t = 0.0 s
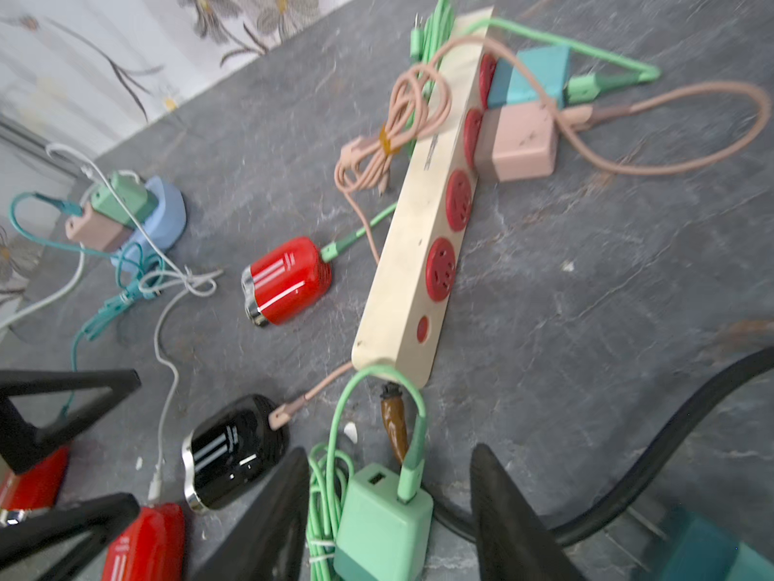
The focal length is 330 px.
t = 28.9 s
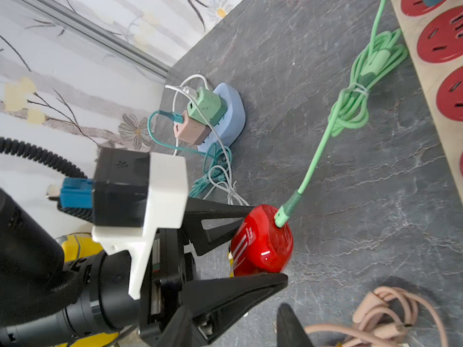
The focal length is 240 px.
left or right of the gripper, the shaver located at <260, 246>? right
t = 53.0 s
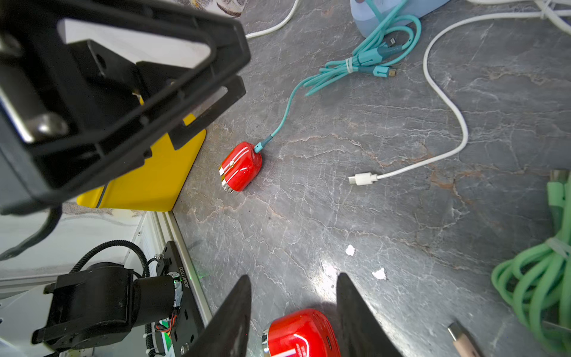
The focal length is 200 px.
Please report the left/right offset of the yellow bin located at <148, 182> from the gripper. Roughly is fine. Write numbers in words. left by twenty-nine centimetres
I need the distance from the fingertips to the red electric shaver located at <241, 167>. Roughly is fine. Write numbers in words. twenty centimetres
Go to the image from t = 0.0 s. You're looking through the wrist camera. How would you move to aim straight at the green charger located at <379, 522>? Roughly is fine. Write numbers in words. left by zero centimetres, down by eight centimetres
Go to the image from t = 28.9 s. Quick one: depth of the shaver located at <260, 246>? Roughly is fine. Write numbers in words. seventeen centimetres
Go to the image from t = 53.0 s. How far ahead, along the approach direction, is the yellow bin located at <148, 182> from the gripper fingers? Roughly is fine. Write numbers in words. twenty-nine centimetres
